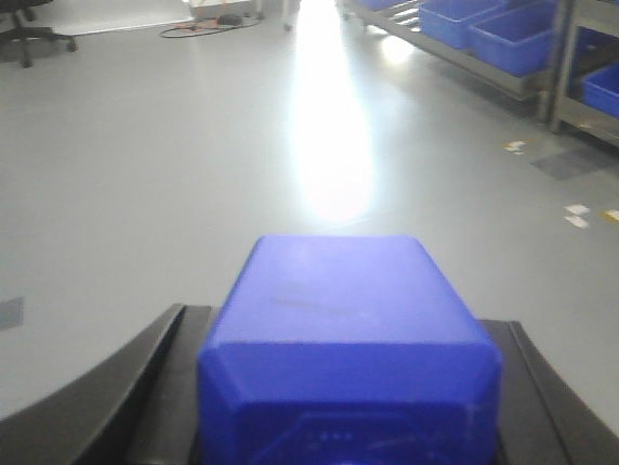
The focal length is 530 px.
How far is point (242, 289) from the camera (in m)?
0.10
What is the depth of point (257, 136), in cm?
251.1
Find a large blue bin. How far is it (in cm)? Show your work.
Location: (350, 373)
Opposite edges: (199, 378), (499, 378)
Apparent span = 499 − 199 = 300 px
Physical span ≈ 4.3 cm
Distance = focal length × physical span / apparent span = 530 × 4.3 / 300 = 7.6 cm
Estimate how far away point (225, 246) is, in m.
1.79
